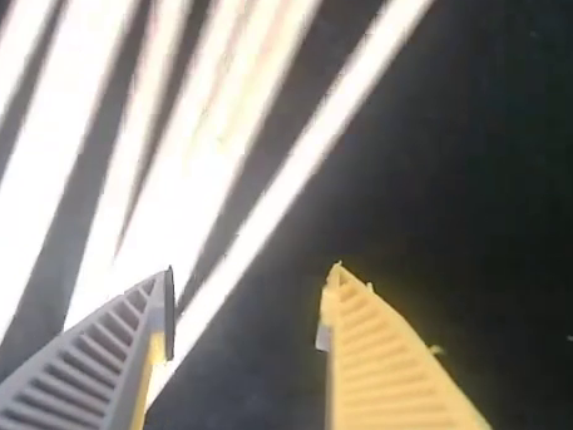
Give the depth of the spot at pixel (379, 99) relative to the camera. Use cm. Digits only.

13.2

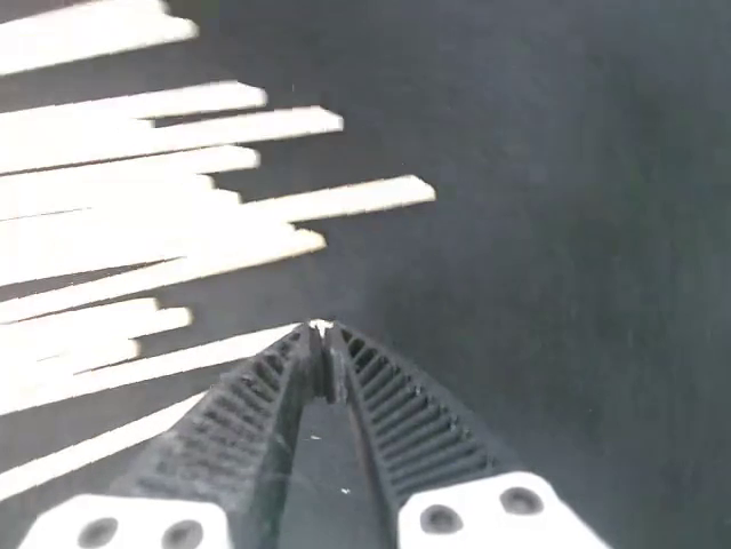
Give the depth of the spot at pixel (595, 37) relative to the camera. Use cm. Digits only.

16.3

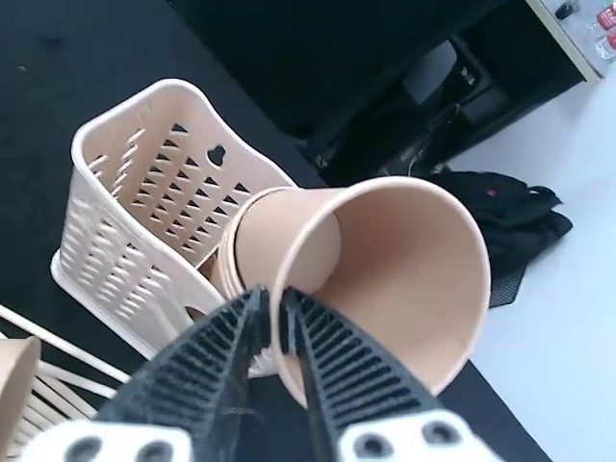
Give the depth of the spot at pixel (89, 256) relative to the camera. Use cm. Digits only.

23.6

